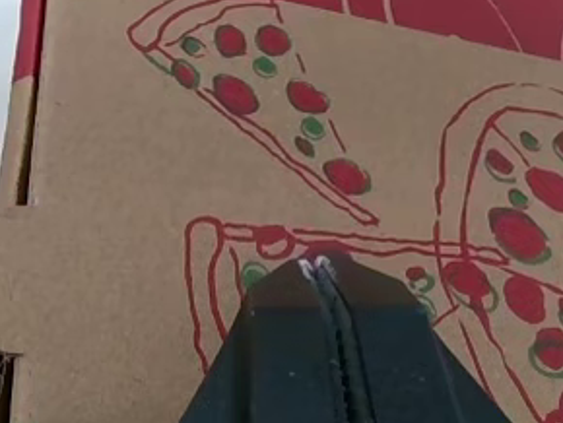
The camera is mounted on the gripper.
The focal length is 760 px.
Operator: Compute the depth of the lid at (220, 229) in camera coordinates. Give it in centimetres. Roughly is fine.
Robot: 11 centimetres
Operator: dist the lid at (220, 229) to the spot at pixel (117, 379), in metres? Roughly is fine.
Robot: 0.03 metres
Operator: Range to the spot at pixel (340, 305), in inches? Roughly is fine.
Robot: 3 inches
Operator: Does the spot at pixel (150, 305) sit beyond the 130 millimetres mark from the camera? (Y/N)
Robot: N
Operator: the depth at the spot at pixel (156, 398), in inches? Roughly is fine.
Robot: 4 inches
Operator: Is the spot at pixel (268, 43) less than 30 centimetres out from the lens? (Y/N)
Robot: Y
